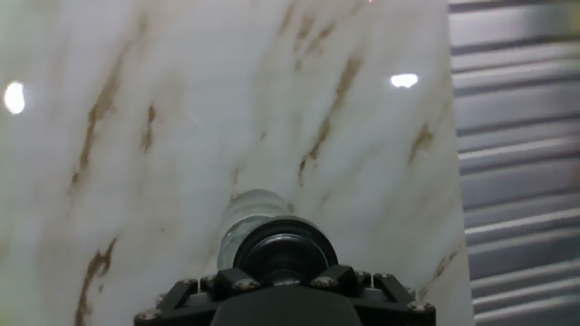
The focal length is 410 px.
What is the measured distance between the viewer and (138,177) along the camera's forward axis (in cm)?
37.2

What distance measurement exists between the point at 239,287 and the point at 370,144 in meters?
0.28

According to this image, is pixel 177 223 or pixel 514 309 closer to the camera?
pixel 177 223

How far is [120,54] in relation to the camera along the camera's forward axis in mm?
354

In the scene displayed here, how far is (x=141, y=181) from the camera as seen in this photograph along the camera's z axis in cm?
37.3

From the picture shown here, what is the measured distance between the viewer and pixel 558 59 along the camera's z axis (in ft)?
1.30

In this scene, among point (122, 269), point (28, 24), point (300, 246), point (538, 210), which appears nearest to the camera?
point (300, 246)

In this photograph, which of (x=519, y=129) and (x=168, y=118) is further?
(x=519, y=129)

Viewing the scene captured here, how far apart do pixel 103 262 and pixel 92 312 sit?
0.05 m

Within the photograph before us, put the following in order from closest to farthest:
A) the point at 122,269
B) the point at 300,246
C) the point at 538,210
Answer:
the point at 300,246 → the point at 122,269 → the point at 538,210

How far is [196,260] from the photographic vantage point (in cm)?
38.8

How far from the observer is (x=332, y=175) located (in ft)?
1.28

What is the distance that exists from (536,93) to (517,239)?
5.83 inches

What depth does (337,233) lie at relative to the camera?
1.309 feet

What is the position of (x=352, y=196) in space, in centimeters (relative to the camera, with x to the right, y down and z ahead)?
(5.7, 3.6, 39.5)

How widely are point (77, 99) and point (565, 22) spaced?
1.494 ft

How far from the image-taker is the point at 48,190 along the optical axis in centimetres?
36.6

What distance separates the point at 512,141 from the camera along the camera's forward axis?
40.5 centimetres

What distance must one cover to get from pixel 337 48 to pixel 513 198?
234mm

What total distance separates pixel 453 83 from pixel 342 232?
17.7 centimetres

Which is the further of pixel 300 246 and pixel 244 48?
pixel 244 48

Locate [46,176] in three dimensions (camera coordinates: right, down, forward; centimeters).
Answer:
(-21.8, 1.5, 36.4)

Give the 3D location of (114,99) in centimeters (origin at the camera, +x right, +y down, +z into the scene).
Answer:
(-15.6, -5.3, 35.9)
